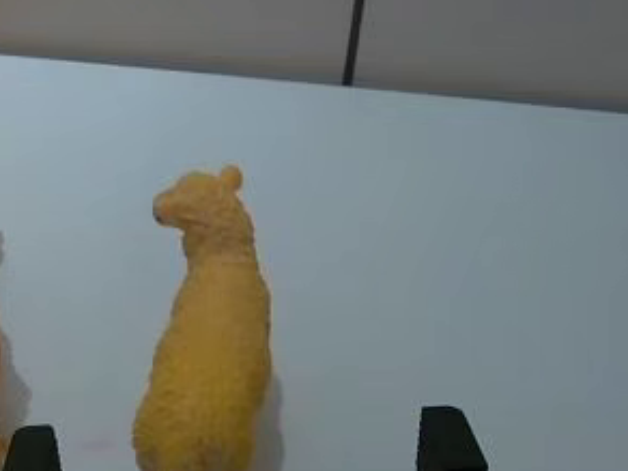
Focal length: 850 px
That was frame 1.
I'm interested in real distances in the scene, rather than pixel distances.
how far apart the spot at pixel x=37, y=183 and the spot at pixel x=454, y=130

Estimated: 0.185 m.

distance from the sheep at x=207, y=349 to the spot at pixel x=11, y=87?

Looks like 0.232 m.

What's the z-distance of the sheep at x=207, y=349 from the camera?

It's about 0.188 m away.

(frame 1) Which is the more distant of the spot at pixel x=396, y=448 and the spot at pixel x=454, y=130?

The spot at pixel x=454, y=130, by depth.

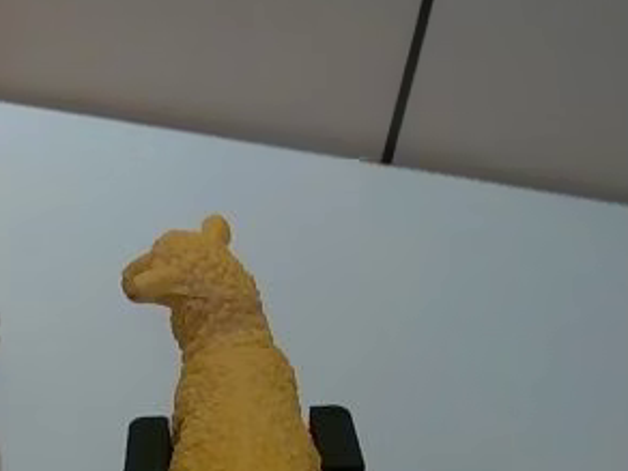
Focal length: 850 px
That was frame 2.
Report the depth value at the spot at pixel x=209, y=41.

Its depth is about 0.350 m.

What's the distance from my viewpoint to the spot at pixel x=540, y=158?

Around 0.379 m.

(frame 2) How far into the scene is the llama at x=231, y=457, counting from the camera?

Its depth is about 0.151 m.

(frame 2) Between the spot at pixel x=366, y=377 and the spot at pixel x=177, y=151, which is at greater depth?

The spot at pixel x=177, y=151 is further away.

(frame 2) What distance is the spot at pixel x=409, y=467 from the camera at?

Looks like 0.243 m.

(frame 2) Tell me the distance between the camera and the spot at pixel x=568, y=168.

Close to 0.382 m.

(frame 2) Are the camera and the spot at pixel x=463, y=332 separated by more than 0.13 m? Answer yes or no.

Yes.

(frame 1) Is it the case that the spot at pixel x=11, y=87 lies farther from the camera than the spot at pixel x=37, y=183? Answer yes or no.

Yes.

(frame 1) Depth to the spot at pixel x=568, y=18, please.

That's 0.399 m.

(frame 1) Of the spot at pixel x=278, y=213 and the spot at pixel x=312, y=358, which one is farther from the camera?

The spot at pixel x=278, y=213 is the farther one.

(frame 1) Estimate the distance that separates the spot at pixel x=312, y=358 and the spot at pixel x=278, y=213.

About 0.076 m.

